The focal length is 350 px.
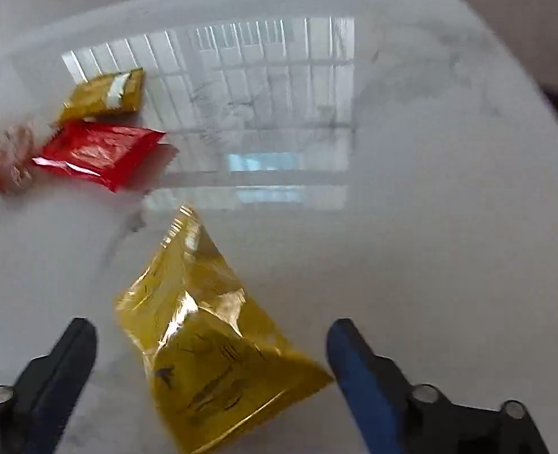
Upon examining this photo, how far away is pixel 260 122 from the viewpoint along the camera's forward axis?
0.238 metres

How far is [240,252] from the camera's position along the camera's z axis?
18.0 centimetres

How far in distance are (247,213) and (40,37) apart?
0.601 m

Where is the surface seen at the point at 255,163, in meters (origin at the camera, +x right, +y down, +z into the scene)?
(-0.014, -0.039, 0.216)

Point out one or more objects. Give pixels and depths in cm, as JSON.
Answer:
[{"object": "yellow packet", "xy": [214, 355], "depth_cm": 9.6}]

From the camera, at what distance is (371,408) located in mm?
79

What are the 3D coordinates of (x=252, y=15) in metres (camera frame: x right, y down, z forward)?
(-0.021, -0.252, 0.363)

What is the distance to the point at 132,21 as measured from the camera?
406 millimetres

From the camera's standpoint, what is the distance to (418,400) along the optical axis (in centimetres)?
7.3

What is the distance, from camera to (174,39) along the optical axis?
344 mm

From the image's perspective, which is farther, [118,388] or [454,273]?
[454,273]

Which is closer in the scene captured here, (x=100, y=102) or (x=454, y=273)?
(x=454, y=273)

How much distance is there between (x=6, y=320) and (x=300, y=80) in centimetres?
27.6

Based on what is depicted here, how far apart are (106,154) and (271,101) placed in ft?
0.416

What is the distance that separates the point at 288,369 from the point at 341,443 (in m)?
0.061

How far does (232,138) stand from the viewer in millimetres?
232

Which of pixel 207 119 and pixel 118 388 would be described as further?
pixel 207 119

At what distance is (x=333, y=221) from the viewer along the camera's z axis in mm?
188
